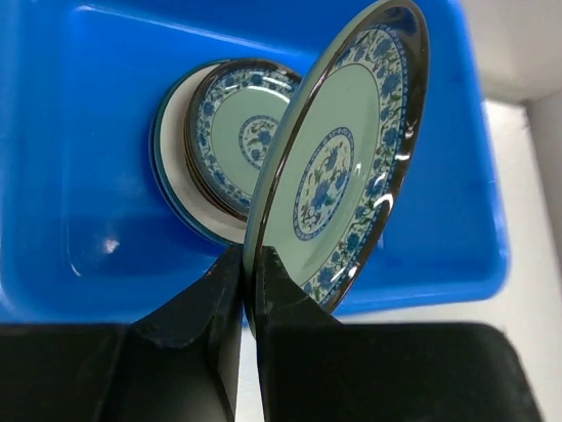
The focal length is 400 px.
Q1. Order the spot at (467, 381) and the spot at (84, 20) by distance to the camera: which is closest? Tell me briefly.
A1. The spot at (467, 381) is in front.

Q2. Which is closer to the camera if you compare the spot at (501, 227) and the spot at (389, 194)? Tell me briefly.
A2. Pretty sure it's the spot at (389, 194).

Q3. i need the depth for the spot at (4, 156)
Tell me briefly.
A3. Around 7.3 in.

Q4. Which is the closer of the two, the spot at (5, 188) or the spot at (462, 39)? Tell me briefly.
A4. The spot at (5, 188) is nearer the lens.

